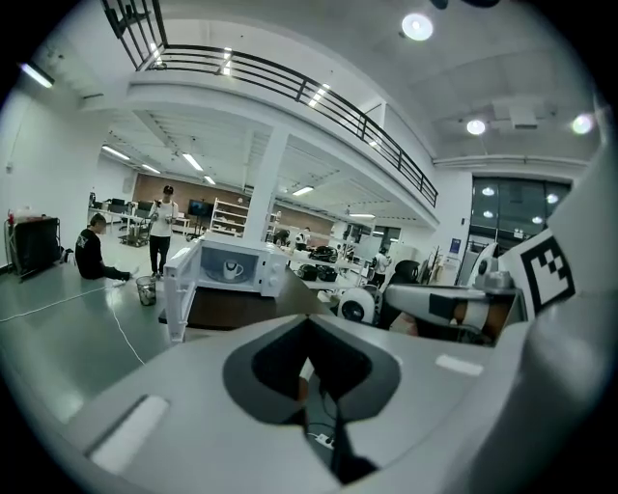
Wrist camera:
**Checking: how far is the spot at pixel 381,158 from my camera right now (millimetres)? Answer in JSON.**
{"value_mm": 2119}

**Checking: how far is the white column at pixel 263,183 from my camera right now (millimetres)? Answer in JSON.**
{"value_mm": 1574}

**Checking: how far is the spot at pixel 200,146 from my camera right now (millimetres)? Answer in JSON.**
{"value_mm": 2508}

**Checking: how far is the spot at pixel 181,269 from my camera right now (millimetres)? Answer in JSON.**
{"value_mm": 294}

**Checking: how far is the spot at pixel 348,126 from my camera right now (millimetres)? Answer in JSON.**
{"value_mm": 2108}

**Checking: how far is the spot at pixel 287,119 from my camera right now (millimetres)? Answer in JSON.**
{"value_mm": 1477}

